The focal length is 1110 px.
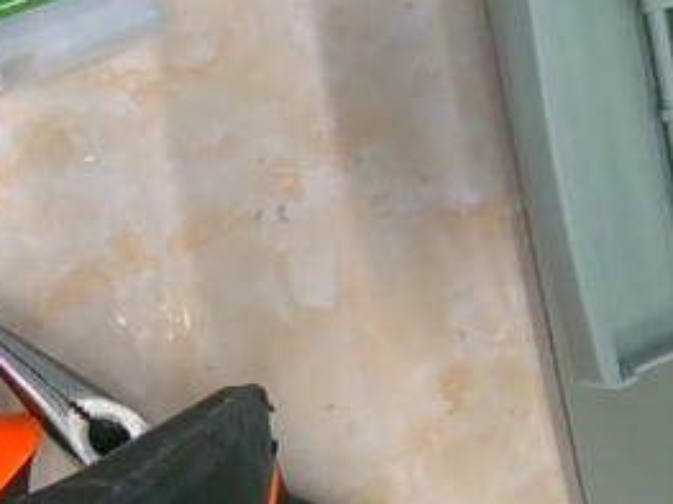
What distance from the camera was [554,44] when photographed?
232 millimetres

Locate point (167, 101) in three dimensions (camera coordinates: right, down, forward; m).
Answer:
(-0.040, -0.038, 0.291)

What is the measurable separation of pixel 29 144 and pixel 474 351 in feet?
0.45

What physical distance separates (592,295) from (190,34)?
0.418ft

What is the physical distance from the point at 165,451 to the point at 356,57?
21.0 centimetres

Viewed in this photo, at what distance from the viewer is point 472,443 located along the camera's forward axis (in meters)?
0.33

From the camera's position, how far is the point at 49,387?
0.844ft

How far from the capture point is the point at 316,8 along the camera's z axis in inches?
12.31

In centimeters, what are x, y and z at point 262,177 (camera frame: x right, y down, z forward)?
(-1.8, -1.9, 30.2)

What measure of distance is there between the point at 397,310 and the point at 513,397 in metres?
0.05

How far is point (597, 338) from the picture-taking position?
0.760 ft

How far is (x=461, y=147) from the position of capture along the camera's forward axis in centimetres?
33.4

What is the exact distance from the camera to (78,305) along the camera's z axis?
0.913ft

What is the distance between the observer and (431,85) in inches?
12.97

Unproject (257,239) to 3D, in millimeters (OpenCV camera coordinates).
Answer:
(-19, -3, 301)

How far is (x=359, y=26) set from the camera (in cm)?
31.9
